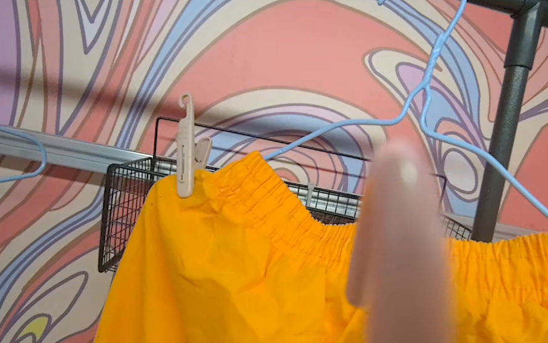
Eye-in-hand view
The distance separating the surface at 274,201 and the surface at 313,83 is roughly 29.8 centimeters.
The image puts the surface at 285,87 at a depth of 56.2 centimeters.
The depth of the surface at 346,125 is 55.9 centimeters.
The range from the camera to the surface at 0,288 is 54.8 centimeters.
